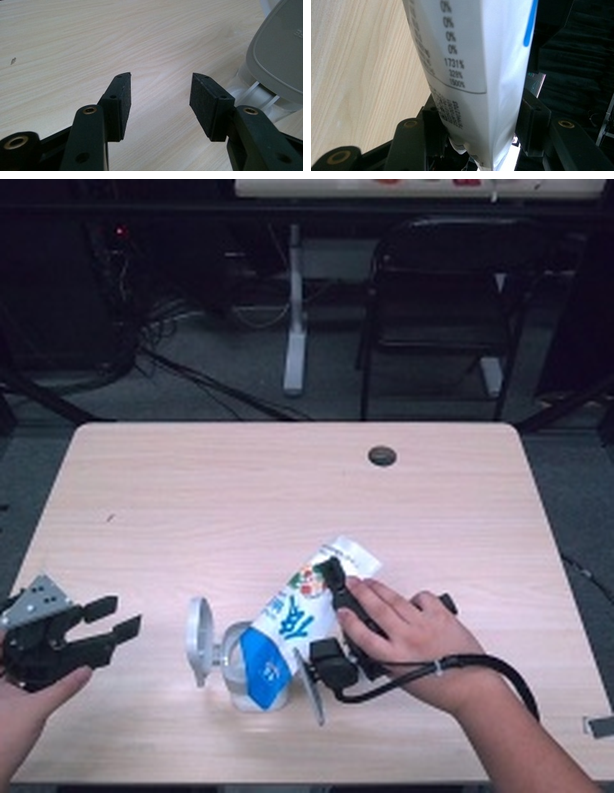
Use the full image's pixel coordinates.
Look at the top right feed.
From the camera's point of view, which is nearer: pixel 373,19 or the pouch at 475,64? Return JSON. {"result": "pouch at 475,64"}
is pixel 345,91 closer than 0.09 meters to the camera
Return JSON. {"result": false}
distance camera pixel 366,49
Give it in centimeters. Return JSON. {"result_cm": 19.2}
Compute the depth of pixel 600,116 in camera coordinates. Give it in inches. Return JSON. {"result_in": 52.3}
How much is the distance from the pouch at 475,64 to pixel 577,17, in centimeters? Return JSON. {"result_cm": 179.6}
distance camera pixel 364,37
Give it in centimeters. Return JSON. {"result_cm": 18.5}
